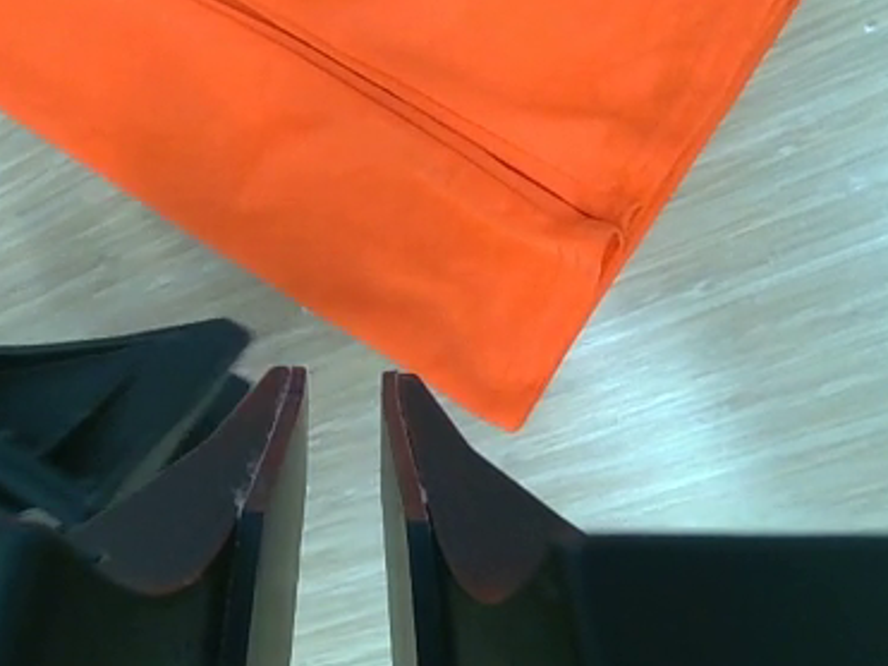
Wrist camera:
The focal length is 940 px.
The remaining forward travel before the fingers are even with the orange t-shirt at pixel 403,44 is 24.4 cm.
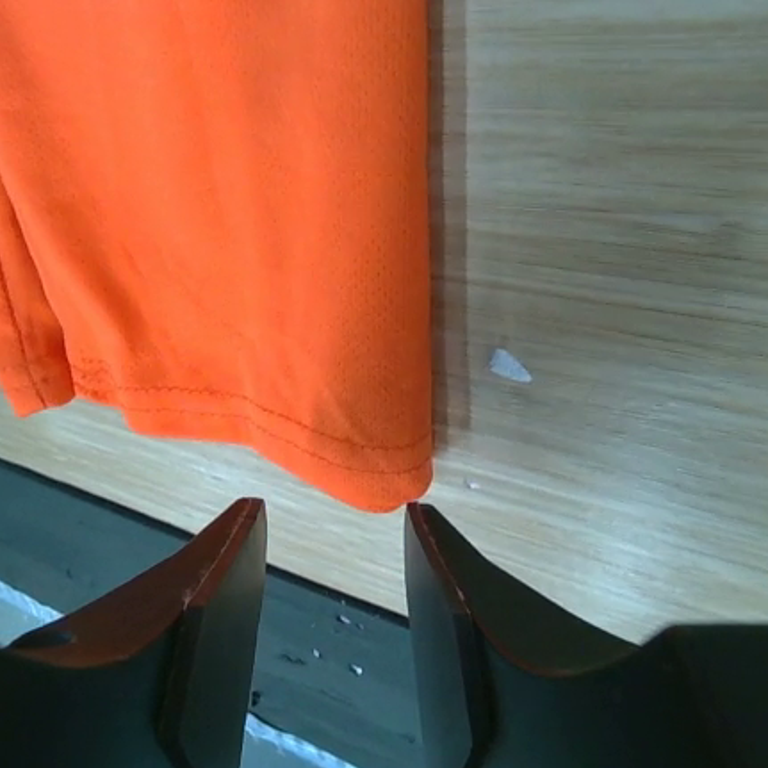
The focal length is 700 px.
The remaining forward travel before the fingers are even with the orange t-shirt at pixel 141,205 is 6.7 cm.
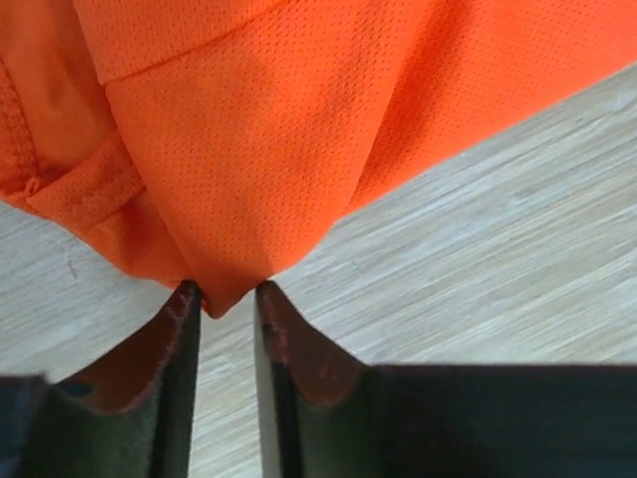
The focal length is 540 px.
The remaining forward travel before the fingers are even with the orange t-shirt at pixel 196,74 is 2.4 cm.
